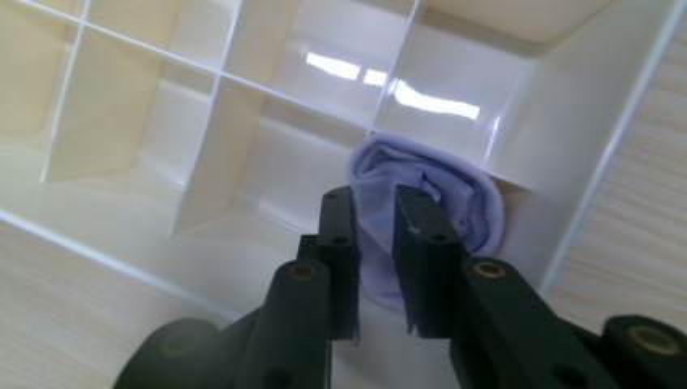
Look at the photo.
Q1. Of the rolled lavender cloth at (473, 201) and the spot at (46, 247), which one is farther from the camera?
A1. the spot at (46, 247)

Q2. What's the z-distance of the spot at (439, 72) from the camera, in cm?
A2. 16.0cm

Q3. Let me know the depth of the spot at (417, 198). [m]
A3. 0.094m

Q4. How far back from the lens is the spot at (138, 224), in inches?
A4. 5.2in

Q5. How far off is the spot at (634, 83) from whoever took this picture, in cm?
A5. 8.3cm

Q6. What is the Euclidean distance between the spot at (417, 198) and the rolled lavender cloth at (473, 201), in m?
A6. 0.020m

